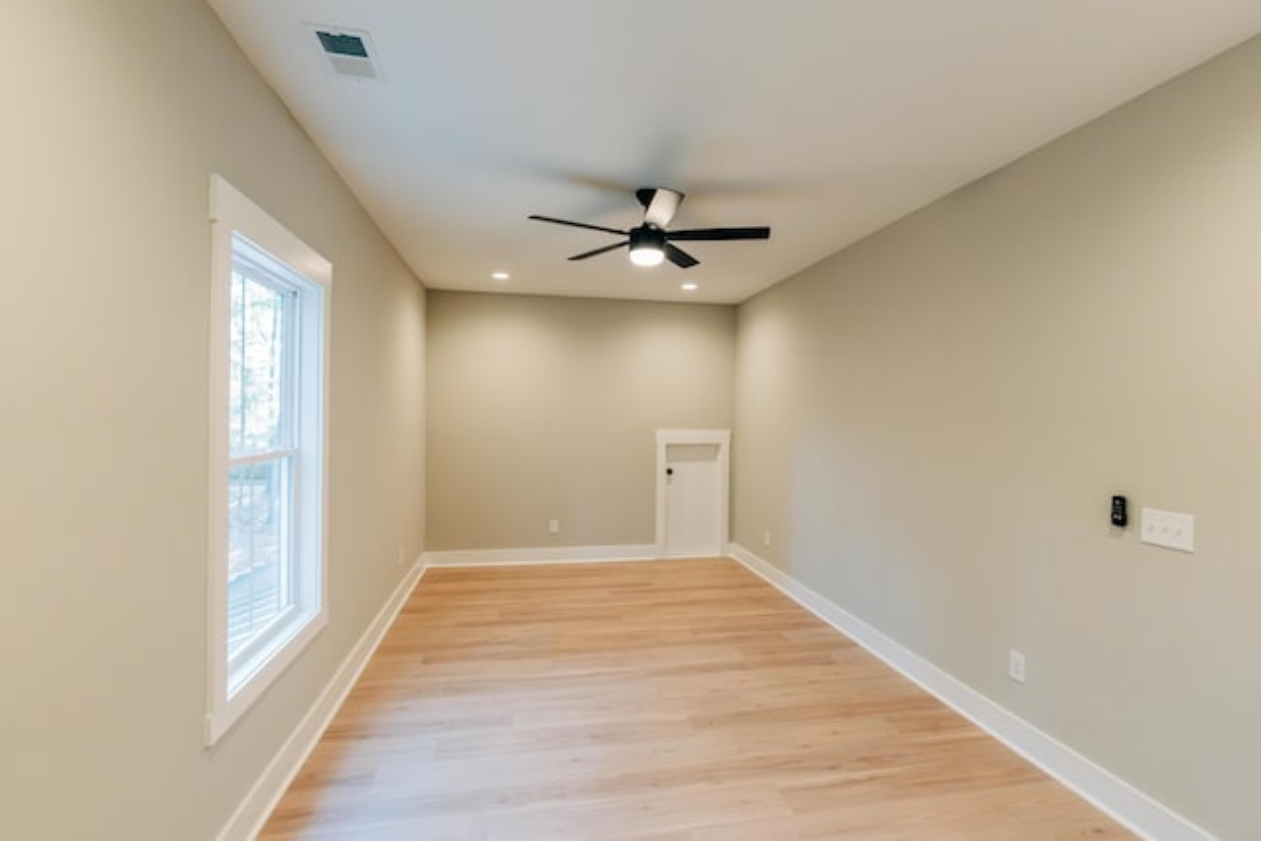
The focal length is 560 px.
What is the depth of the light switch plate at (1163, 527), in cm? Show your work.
Edge pixels: (1139, 526), (1195, 533)
Actual size ≈ 19.5 cm
Size in pixels = √((1195 - 1139)² + (533 - 526)²) = 56 px
Depth = focal length · actual size / size in pixels = 560 · 19.5 / 56 = 195.0 cm
